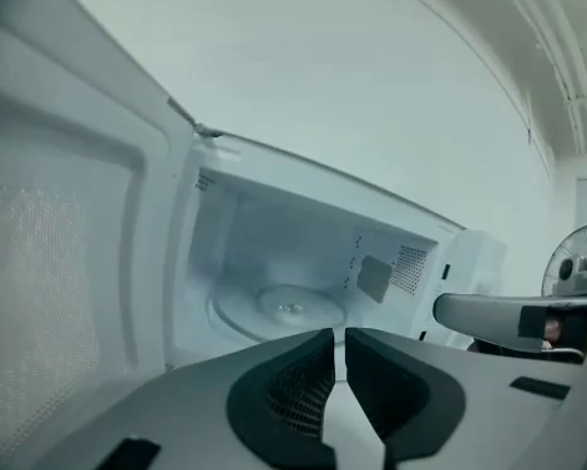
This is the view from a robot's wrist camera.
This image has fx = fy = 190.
(1) Of point [310, 287] and point [251, 312], which is a longer way from the camera?
A: point [310, 287] B: point [251, 312]
Solution: A
(2) For my depth test, please say which of point [293, 176] and point [403, 387] is the farther object.
A: point [403, 387] B: point [293, 176]
Solution: B
(3) distance from camera to point [264, 252]?
A: 22 centimetres B: 41 centimetres
Solution: B
(4) For the log: distance between point [251, 312] and point [264, 252]?
A: 15 centimetres B: 7 centimetres C: 31 centimetres
Solution: A
(5) In this picture, how far from the camera is point [477, 283]?
A: 17 centimetres B: 5 centimetres C: 9 centimetres
Solution: A
(6) Could you check if point [486, 276] is closer to the camera than 40 centimetres?
A: No B: Yes
Solution: B
